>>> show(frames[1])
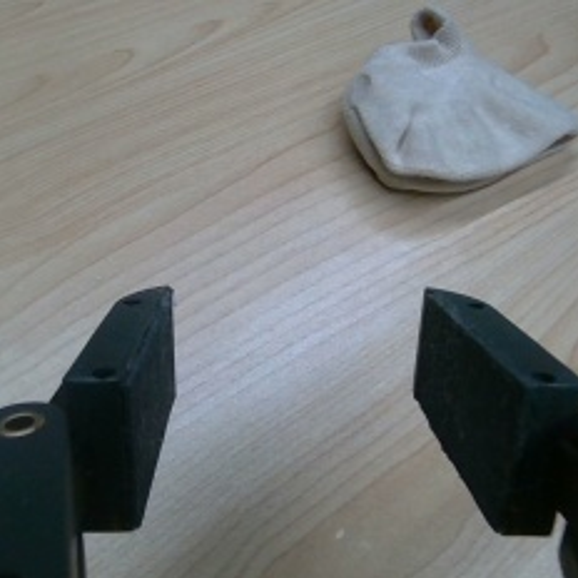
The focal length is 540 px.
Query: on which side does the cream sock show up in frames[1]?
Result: Right.
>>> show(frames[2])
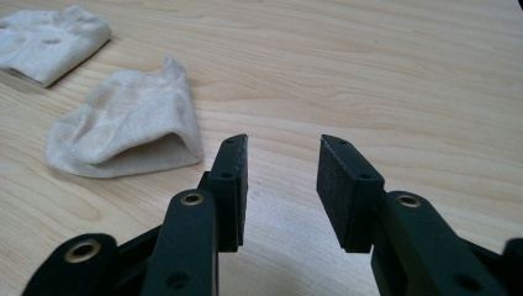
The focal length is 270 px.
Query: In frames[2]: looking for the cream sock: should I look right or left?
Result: Left.
